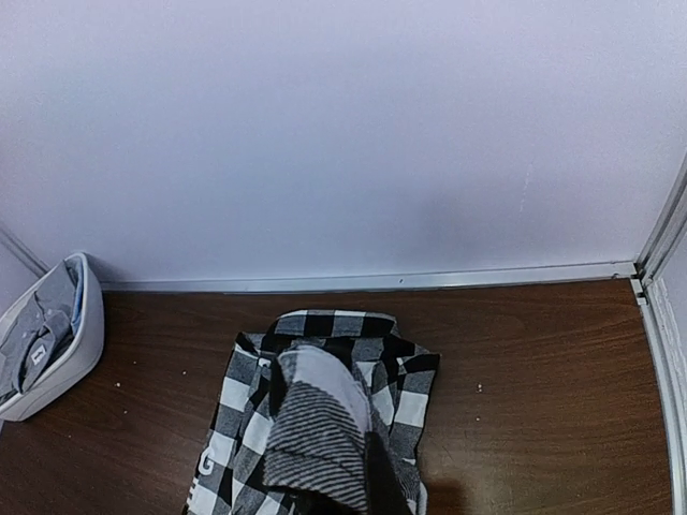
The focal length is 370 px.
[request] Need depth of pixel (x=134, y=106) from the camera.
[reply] About 0.335 m.
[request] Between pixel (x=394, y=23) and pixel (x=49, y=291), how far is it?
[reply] About 0.728 m.
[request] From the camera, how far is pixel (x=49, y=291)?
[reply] About 0.539 m.
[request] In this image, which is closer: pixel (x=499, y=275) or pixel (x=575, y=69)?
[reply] Pixel (x=575, y=69).
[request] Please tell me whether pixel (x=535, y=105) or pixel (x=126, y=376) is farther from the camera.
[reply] Pixel (x=126, y=376).
